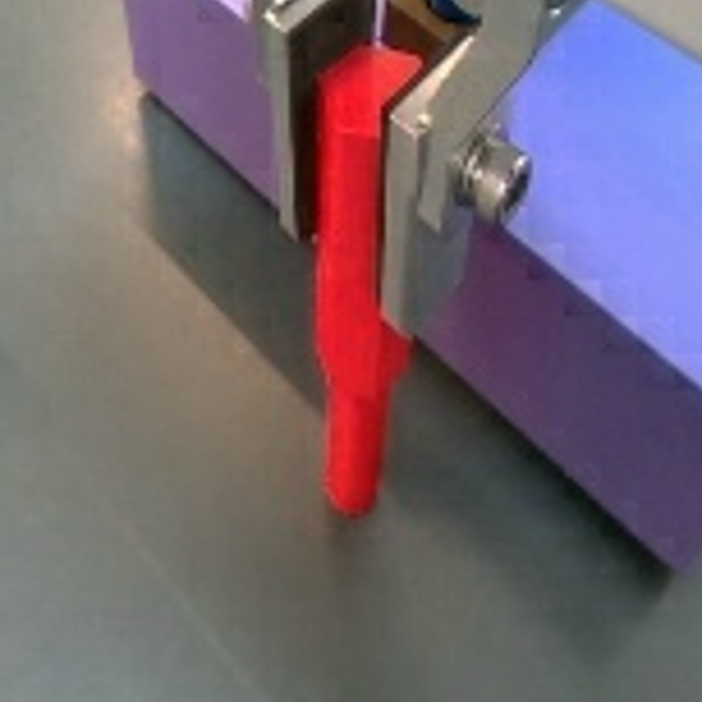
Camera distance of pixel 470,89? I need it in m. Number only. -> 0.11
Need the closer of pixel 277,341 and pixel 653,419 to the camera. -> pixel 653,419
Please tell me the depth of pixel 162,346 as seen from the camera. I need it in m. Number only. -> 0.22
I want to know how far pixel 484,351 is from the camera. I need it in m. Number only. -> 0.21
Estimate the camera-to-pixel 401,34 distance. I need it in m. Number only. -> 0.21
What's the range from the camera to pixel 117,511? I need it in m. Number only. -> 0.20
